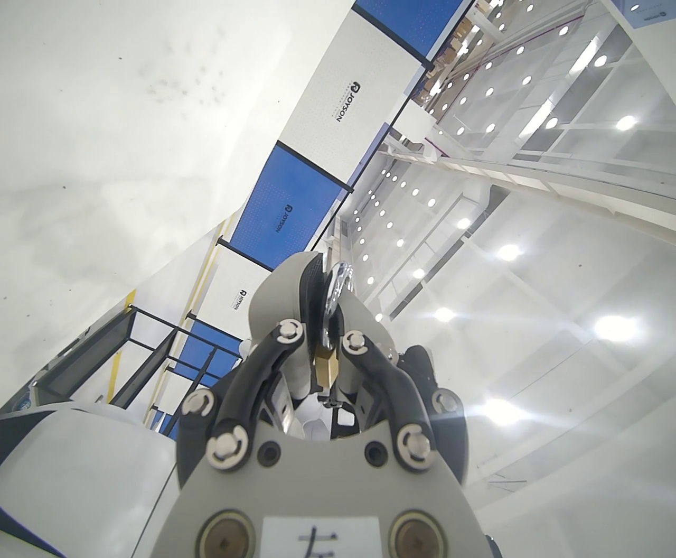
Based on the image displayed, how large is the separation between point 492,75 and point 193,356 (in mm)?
14832

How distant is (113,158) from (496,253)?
997.0 cm

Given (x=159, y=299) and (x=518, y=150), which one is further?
(x=518, y=150)

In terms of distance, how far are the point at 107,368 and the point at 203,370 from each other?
42.16 inches

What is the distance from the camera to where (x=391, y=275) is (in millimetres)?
10516

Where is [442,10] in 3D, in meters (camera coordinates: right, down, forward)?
(1.069, -2.547, 2.163)

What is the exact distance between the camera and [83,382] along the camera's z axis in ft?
5.855

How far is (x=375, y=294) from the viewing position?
35.252ft

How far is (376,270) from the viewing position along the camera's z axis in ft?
36.408

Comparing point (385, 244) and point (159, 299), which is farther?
point (385, 244)

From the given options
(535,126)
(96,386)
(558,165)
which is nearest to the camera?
(96,386)

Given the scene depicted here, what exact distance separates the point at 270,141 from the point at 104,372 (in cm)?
292.9

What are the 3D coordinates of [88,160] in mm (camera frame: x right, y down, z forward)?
(-149, -74, 145)

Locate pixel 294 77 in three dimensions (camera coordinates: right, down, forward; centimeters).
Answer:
(-6.1, -35.3, 42.6)

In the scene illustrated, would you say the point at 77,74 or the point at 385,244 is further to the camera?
the point at 385,244

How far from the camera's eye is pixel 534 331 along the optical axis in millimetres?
6873

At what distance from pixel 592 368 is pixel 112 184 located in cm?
909.0

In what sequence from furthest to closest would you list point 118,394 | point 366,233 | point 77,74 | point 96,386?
1. point 366,233
2. point 96,386
3. point 118,394
4. point 77,74

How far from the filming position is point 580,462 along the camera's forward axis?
549.0cm

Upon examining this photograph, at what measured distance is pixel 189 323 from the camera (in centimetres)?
460.9

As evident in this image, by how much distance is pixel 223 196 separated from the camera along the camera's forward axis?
472mm

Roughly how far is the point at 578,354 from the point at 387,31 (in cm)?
822.8

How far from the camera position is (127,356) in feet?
8.772
